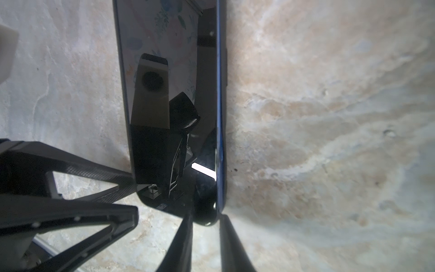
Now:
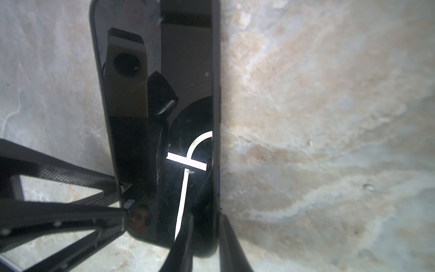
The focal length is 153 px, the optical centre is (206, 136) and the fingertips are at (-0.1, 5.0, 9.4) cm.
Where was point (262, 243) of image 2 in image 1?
[278, 202]
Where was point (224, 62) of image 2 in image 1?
[237, 20]
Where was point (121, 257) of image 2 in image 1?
[140, 227]
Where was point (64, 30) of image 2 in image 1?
[87, 9]
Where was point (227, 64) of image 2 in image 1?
[240, 22]
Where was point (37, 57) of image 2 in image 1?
[62, 39]
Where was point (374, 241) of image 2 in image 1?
[396, 191]
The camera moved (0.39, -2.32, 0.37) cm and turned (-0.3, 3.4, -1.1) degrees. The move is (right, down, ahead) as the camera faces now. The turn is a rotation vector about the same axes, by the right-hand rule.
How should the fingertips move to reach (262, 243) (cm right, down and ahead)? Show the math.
In image 1: (278, 202)
Lens distortion: small
With the camera's turn undone = (278, 202) rotated by (0.3, -3.4, 1.1) degrees = (266, 201)
Shift in y = 201 - 243 = -42 px
Pixels from centre = 201 - 136 = 65 px
Depth = (focal length × move down - pixels from centre × move ahead) / shift = (153 × (-2.32) - 65 × 0.37) / (-42) = (-354.96 - 24.05) / (-42) = -379.01 / (-42) = 9.0 cm
Right of the camera ≈ 3.3 cm
Down from the camera ≈ 5.9 cm
Offset = (right, down, depth) - fingertips = (3.3, 5.9, 9.0) - (-0.1, 5.0, 9.4) = (3.4, 0.9, -0.4) cm
Would the fingertips close on that exact spot? maybe
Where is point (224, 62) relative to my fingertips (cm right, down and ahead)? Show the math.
In image 1: (237, 20)
Lens distortion: small
With the camera's turn undone = (237, 20) rotated by (0.3, -3.4, 1.1) degrees = (230, 21)
Shift in y = 21 - 62 = -41 px
Pixels from centre = 21 - 136 = -115 px
Depth = (focal length × move down - pixels from centre × move ahead) / shift = (153 × (-2.32) - (-115) × 0.37) / (-41) = (-354.96 - (-42.55)) / (-41) = -312.41 / (-41) = 7.6 cm
Right of the camera ≈ 0.9 cm
Down from the camera ≈ -3.5 cm
Offset = (right, down, depth) - fingertips = (0.9, -3.5, 7.6) - (-0.1, 5.0, 9.4) = (1.0, -8.5, -1.8) cm
Would the fingertips close on that exact spot? no
